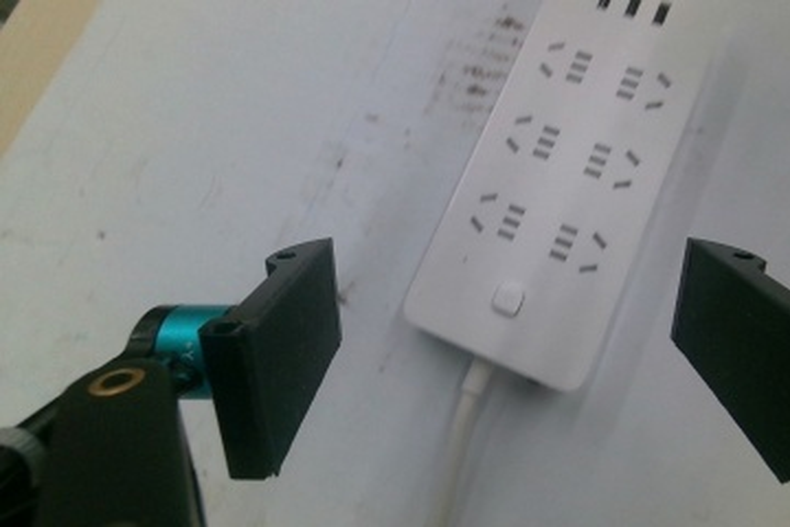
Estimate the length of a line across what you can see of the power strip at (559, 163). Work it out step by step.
Actual size ≈ 8.4 cm
Endpoints: (485, 130), (653, 205)
Apparent size = √((653 - 485)² + (205 - 130)²) = 184 px
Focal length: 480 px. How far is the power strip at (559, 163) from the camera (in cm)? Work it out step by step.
Distance = focal length · actual size / apparent size = 480 · 8.4 / 184 = 21.9 cm
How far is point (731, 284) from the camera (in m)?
0.089
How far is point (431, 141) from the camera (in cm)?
25.9
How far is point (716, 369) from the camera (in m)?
0.094
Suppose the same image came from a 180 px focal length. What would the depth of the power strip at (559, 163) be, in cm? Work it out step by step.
Distance = focal length · actual size / apparent size = 180 · 8.4 / 184 = 8.2 cm
